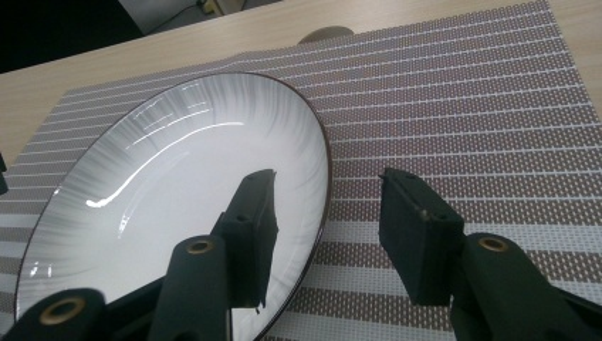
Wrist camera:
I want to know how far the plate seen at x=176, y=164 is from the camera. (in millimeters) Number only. 217
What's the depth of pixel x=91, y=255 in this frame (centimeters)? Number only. 19.6
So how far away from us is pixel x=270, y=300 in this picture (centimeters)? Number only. 14.6
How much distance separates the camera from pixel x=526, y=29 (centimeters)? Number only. 19.0
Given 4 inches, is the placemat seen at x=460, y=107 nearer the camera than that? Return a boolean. false
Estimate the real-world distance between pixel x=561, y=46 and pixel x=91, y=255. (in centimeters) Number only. 31.0
